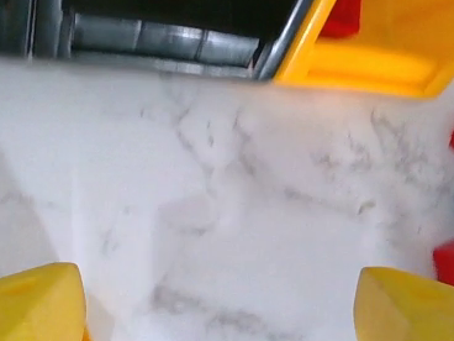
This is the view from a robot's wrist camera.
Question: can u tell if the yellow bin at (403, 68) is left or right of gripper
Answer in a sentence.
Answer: Relative to the gripper, the yellow bin at (403, 68) is on the right.

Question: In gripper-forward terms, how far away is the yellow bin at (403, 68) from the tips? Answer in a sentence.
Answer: The approach-axis offset between the TCP and the yellow bin at (403, 68) is 20 cm.

